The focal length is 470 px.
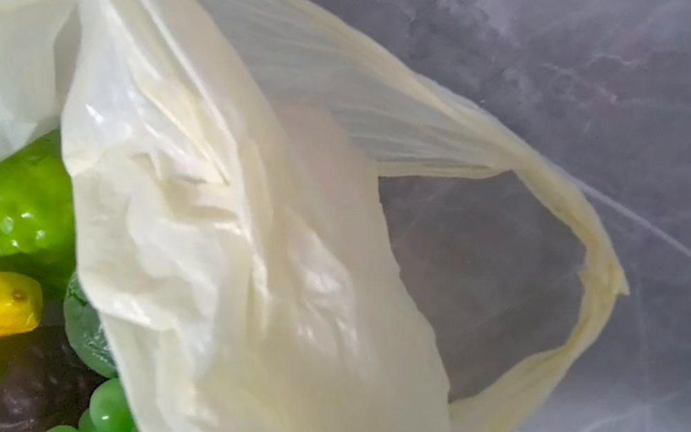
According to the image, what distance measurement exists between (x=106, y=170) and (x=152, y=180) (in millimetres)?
10

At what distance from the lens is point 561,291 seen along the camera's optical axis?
164 millimetres

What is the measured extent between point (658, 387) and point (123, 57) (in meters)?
0.170

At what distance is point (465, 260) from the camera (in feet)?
0.577

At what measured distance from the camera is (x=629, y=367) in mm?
153

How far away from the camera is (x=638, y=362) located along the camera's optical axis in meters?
0.153

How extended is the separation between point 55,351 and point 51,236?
4.5 cm

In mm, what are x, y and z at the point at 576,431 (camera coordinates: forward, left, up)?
(154, -74, -66)

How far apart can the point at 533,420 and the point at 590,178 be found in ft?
0.260

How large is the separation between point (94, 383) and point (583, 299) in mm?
188

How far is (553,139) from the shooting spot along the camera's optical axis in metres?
0.175

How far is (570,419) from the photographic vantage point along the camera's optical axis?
0.509 feet

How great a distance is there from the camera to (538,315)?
6.48 inches

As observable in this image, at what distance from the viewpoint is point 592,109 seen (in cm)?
17.3

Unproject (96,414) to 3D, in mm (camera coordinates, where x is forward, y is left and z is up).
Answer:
(150, 86, -64)

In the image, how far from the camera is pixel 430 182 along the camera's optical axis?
18.6 cm

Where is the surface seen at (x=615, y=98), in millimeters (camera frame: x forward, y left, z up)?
(171, -91, 37)
